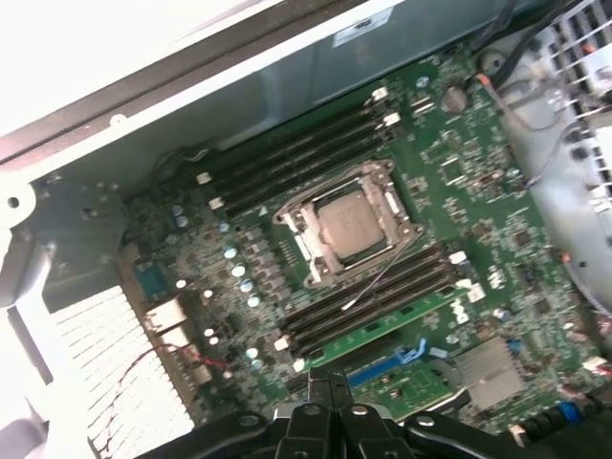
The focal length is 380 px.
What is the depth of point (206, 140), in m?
0.253
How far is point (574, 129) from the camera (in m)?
0.311
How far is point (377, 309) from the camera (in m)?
0.295
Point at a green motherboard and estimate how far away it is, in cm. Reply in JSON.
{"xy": [394, 184], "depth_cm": 29.6}
